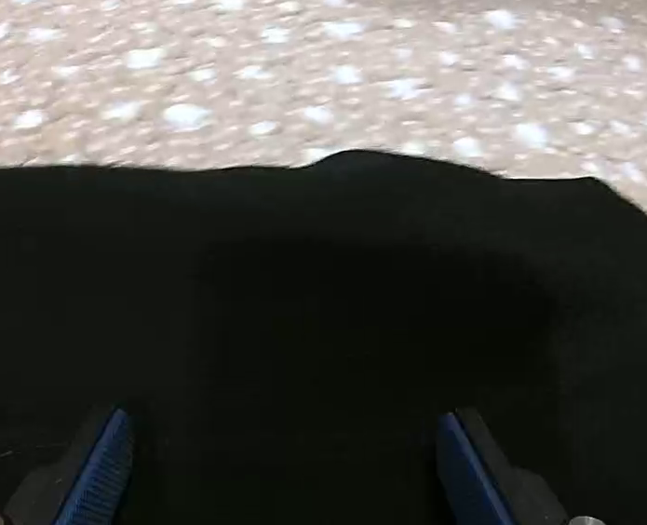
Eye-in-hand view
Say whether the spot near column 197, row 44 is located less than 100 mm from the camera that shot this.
no
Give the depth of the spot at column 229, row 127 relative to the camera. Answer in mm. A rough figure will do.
approx. 207 mm
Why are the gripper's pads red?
They're blue, not red.
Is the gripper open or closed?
The gripper is open.
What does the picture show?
A close view of a large black, fabric-like item on a pale, mottled surface, with two blue-padded gripper fingers at the bottom edge.
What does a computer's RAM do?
Temporarily holds data in use
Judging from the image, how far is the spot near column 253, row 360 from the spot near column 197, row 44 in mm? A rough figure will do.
approx. 166 mm
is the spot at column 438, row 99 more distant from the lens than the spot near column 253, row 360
yes
